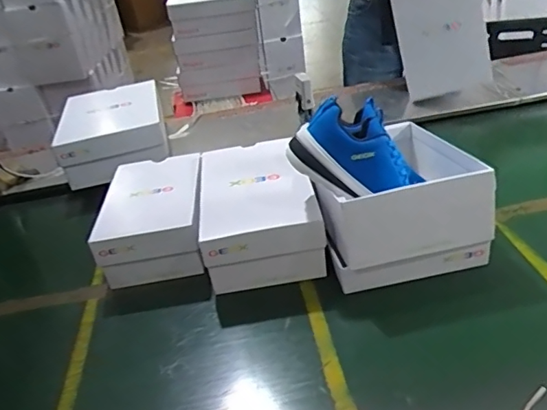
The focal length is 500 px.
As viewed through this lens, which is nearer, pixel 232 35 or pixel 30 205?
pixel 30 205

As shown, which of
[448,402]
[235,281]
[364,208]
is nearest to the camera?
[448,402]

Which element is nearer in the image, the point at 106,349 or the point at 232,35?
the point at 106,349

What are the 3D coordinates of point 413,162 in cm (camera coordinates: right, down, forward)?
(27.9, -8.6, 100.3)

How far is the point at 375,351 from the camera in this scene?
666 mm

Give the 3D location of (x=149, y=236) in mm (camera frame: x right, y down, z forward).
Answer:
(-195, 49, 788)

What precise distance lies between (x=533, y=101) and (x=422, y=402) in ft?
3.008

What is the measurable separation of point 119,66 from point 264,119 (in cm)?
112.6

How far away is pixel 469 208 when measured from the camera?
708 mm

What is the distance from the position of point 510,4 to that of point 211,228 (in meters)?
1.598

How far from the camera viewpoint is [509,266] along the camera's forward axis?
2.469 ft

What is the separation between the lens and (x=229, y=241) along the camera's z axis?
0.735 metres

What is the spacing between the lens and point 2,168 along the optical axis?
3.787 feet

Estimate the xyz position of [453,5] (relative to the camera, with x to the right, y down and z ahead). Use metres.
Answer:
(0.405, -0.446, 1.126)

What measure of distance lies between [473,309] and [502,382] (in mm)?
118

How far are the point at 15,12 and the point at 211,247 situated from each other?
128.3 cm

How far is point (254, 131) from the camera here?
132.9cm

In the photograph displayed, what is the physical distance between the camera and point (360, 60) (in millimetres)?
1447

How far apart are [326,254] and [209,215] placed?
0.197 meters

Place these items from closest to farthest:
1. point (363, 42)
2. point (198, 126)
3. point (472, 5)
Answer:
1. point (472, 5)
2. point (198, 126)
3. point (363, 42)

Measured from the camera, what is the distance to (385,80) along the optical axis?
4.705 feet

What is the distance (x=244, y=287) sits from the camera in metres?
0.791

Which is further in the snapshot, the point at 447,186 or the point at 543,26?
the point at 543,26
